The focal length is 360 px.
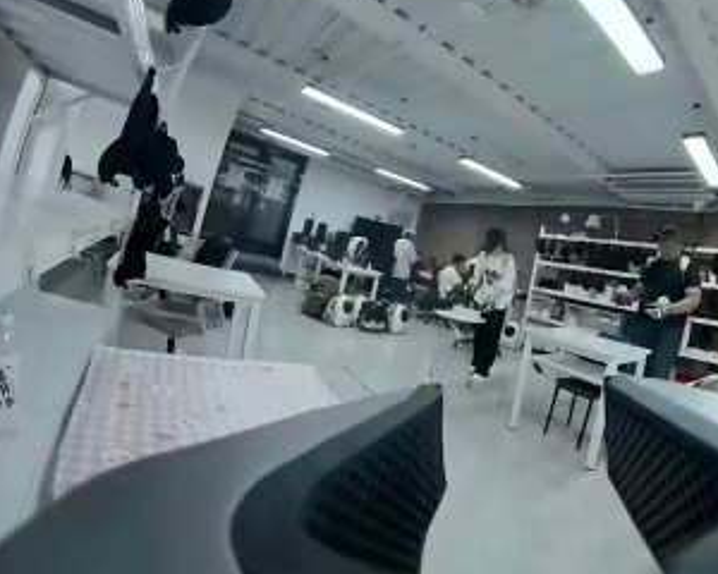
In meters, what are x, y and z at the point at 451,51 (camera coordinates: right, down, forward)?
(0.604, -1.854, 2.445)

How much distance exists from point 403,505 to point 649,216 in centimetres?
491.4

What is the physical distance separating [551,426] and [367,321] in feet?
8.25

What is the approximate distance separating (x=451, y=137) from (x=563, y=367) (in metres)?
3.16

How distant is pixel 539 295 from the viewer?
4.53m

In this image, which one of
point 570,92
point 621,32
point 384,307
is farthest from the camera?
point 384,307

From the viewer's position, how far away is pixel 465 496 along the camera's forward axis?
68.61 inches

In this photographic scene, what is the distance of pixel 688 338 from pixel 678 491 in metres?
4.36

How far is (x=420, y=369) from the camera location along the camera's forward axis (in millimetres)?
3579

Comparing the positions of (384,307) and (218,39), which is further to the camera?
(384,307)

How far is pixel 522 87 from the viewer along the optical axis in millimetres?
2585

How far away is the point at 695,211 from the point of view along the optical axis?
115.86 inches

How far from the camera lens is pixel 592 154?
3.33m

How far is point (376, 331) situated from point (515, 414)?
90.62 inches

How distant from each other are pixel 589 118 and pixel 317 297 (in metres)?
3.71

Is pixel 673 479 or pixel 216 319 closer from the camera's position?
pixel 673 479

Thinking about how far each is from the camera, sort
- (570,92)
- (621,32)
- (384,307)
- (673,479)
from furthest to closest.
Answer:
(384,307) > (570,92) > (621,32) > (673,479)

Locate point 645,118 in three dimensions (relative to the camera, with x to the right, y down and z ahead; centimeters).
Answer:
(240.0, -143.2, 222.9)

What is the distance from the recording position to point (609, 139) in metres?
2.86

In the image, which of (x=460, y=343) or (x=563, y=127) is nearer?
(x=563, y=127)

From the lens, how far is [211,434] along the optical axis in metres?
0.91

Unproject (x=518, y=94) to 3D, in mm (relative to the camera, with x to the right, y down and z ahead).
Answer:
(1330, -1729, 2732)

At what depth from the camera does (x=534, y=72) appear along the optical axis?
231.0 centimetres
